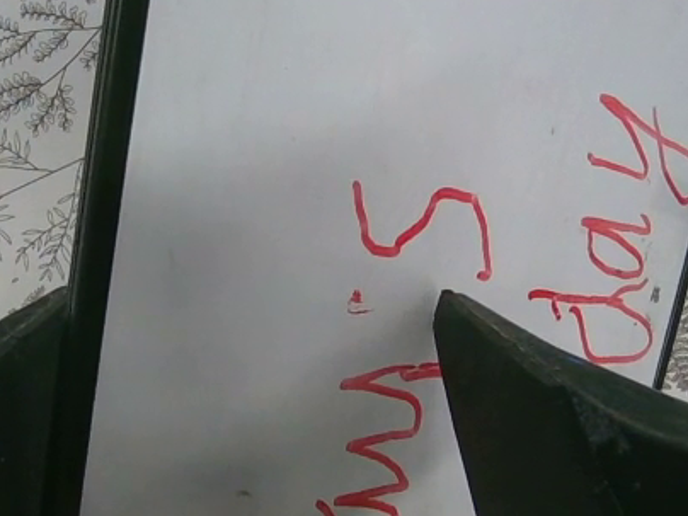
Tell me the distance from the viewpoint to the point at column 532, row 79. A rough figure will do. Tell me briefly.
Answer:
Somewhere near 17 cm.
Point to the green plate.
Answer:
This photo doesn't show any green plate.
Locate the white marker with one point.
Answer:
I don't see the white marker anywhere in the frame.
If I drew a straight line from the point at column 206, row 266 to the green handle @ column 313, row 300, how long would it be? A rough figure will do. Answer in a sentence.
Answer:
There isn't a green handle in this view.
